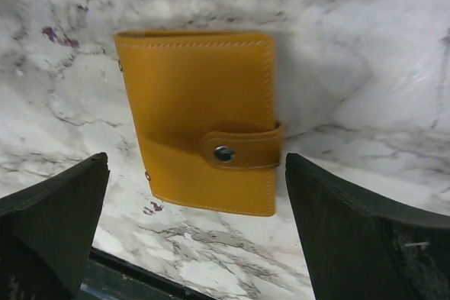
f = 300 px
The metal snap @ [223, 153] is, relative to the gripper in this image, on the right.
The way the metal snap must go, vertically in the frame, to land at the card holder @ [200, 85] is up.
